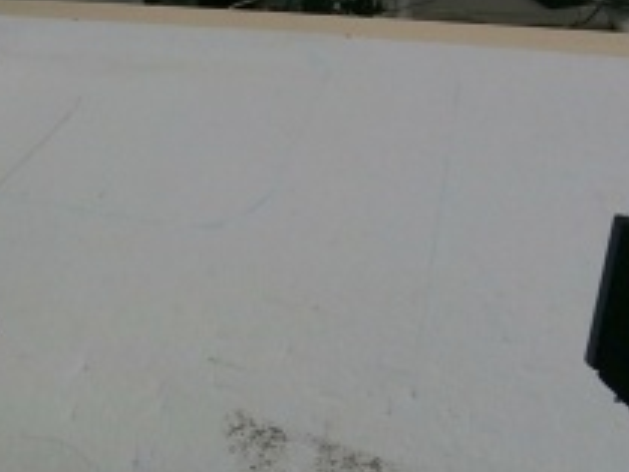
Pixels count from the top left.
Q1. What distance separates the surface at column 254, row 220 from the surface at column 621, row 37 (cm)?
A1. 26.7 centimeters

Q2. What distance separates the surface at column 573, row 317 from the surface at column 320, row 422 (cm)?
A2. 9.6 centimeters

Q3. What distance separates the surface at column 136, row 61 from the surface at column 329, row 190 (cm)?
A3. 17.9 centimeters

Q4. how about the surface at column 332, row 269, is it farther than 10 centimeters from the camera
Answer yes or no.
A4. Yes

